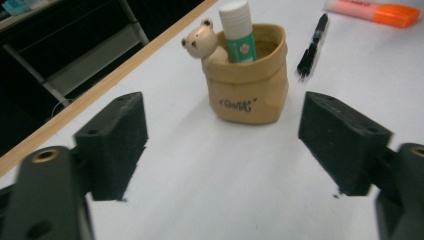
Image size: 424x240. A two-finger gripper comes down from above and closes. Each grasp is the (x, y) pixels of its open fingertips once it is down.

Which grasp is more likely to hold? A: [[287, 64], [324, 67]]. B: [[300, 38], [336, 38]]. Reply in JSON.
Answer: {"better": "B", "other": "off_balance"}

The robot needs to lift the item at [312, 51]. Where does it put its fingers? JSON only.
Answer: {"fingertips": [[302, 44], [328, 44]]}

